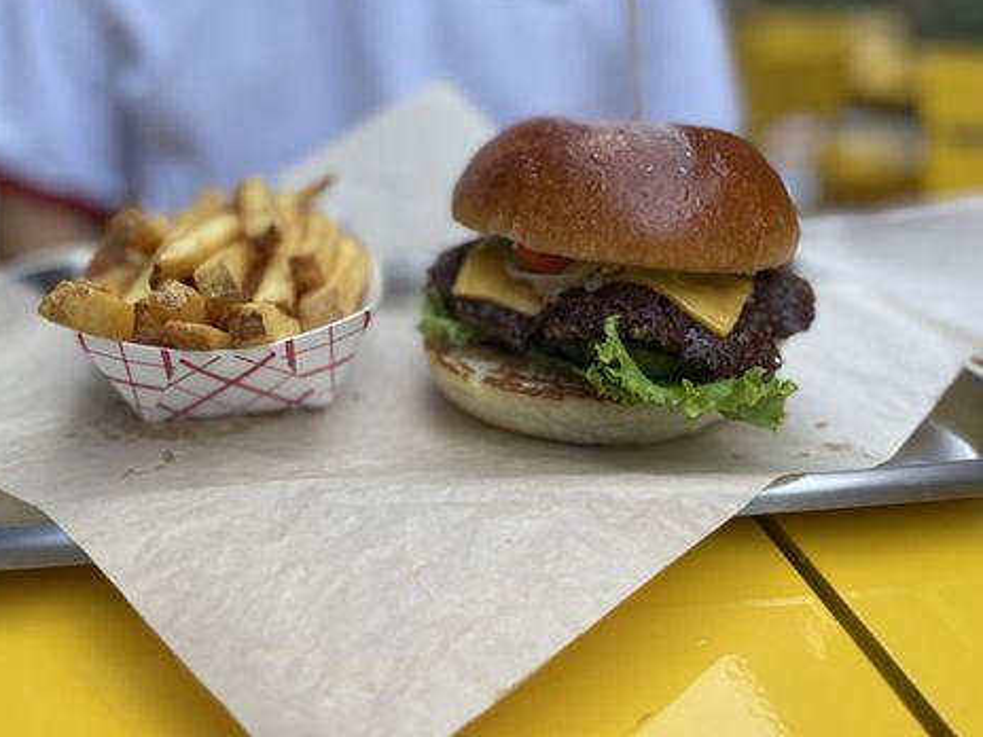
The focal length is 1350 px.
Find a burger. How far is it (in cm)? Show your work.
Location: (615, 284)
Opposite edges: (424, 306), (789, 267)
Size in the image = √((789 - 424)² + (306 - 267)²) = 367 px
Actual size ≈ 11.1 cm
Depth = focal length × actual size / size in the image = 1350 × 11.1 / 367 = 40.8 cm
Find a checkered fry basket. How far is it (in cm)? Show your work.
Location: (236, 371)
Opposite edges: (113, 386), (354, 354)
Size in the image = √((354 - 113)² + (386 - 354)²) = 243 px
Actual size ≈ 7.4 cm
Depth = focal length × actual size / size in the image = 1350 × 7.4 / 243 = 41.1 cm
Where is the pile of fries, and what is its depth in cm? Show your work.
Location: (217, 272)
Opposite edges: (39, 306), (365, 255)
Size in the image = √((365 - 39)² + (306 - 255)²) = 330 px
Actual size ≈ 10.2 cm
Depth = focal length × actual size / size in the image = 1350 × 10.2 / 330 = 41.7 cm
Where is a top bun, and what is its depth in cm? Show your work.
Location: (632, 195)
Opposite edges: (462, 174), (797, 221)
Size in the image = √((797 - 462)² + (221 - 174)²) = 338 px
Actual size ≈ 10.2 cm
Depth = focal length × actual size / size in the image = 1350 × 10.2 / 338 = 40.7 cm
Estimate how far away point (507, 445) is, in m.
0.41
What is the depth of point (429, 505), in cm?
36.6
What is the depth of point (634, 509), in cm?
36.1
